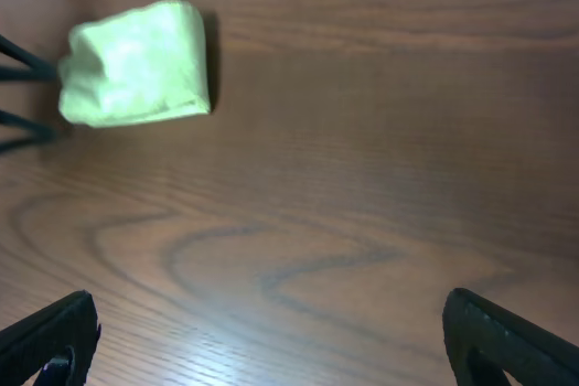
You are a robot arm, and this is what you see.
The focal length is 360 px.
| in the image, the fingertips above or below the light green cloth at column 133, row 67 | Below. |
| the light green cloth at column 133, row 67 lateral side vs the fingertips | Left. |
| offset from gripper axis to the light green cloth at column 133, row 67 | Left by 13.1 centimetres; up by 3.1 centimetres. |
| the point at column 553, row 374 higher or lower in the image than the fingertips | Lower. |
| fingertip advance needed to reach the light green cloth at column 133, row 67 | 29.5 centimetres. |
